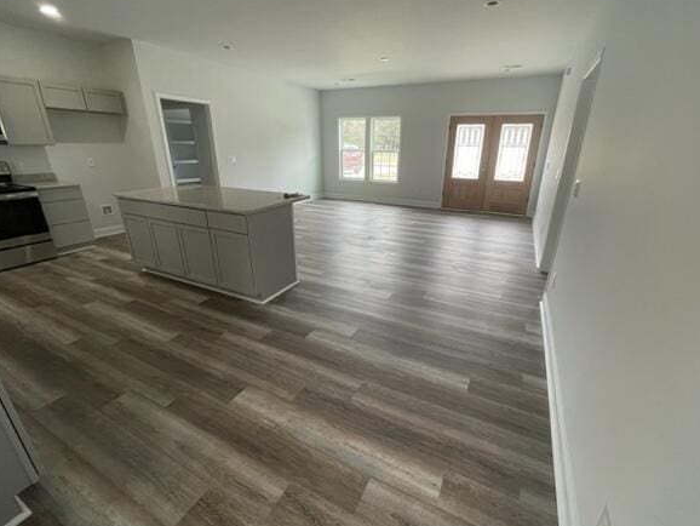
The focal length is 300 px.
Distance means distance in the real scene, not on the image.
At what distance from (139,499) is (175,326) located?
1474 millimetres

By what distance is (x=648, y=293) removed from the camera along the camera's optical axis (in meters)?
0.92

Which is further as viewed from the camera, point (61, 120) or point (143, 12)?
point (61, 120)

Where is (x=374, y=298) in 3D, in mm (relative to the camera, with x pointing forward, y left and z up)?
(3147, -271, -362)

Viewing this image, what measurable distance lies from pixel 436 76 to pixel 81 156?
638 cm

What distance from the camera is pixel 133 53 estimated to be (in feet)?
14.3

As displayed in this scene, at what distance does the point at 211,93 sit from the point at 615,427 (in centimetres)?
660

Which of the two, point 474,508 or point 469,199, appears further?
point 469,199

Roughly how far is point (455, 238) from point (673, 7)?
4.12 metres

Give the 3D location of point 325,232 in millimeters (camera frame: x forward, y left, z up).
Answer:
(5448, 419, 566)

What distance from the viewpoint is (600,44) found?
2.32m

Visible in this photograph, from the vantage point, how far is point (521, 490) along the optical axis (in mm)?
1434

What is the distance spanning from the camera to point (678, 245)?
794 mm

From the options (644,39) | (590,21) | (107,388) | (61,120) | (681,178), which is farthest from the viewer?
(61,120)

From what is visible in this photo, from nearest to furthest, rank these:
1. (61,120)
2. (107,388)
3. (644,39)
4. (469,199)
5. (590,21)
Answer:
1. (644,39)
2. (107,388)
3. (590,21)
4. (61,120)
5. (469,199)

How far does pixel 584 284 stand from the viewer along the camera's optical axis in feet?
5.36

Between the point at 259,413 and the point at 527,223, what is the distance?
20.5 ft

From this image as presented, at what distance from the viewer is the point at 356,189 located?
836cm

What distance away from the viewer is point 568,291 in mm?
1978

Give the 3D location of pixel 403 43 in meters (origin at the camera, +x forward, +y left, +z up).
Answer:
(4.05, -0.76, 3.03)

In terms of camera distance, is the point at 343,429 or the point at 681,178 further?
the point at 343,429

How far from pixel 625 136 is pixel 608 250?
550mm

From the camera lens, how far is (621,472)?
91 cm
